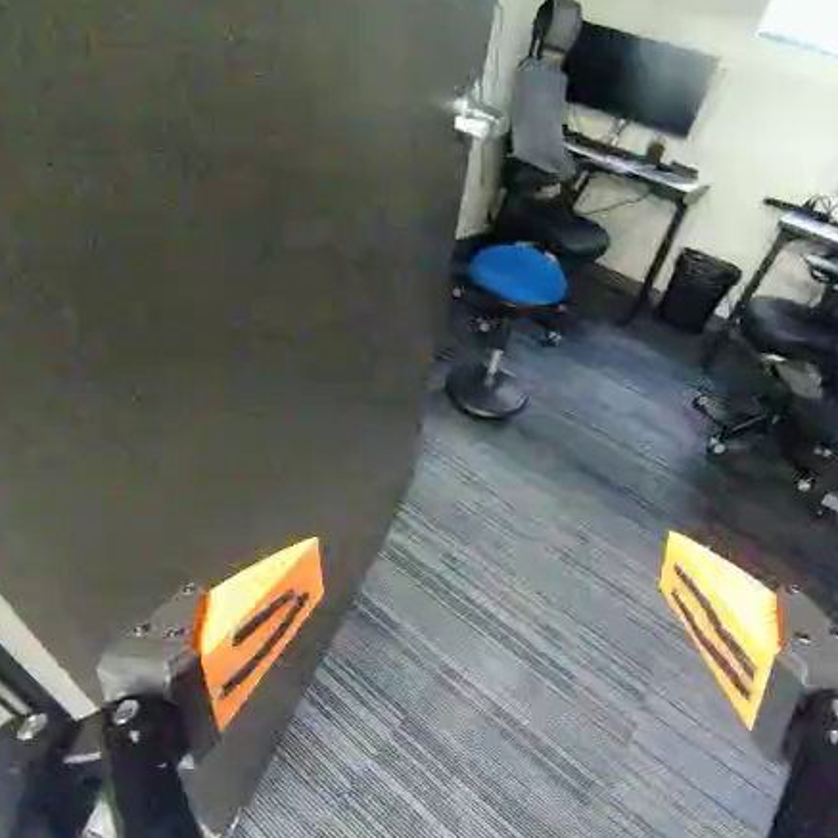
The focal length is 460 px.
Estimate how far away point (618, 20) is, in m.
2.46
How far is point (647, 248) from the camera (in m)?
2.98
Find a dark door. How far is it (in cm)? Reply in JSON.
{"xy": [183, 252], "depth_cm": 27.6}
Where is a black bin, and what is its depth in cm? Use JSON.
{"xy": [697, 290], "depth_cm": 268.7}
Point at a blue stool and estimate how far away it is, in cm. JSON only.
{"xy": [516, 275], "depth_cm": 142.7}
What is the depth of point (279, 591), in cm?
15.7
